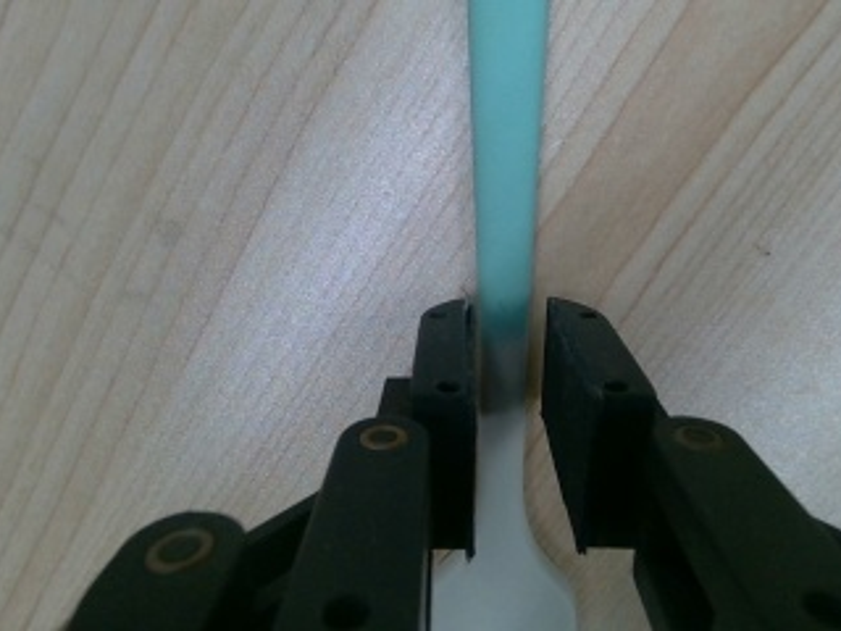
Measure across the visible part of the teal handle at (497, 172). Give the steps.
True size ≈ 1.2 cm
Edge pixels: (474, 172), (537, 172)
Size in the image = 537 - 474 = 63 px
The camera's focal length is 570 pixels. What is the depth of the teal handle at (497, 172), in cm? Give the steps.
Distance = focal length * true size / size in the image = 570 * 1.2 / 63 = 10.9 cm
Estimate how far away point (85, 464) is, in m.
0.126
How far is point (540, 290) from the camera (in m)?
0.103
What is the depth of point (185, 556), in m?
0.056
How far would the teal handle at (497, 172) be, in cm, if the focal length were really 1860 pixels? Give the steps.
Distance = focal length * true size / size in the image = 1860 * 1.2 / 63 = 35.4 cm
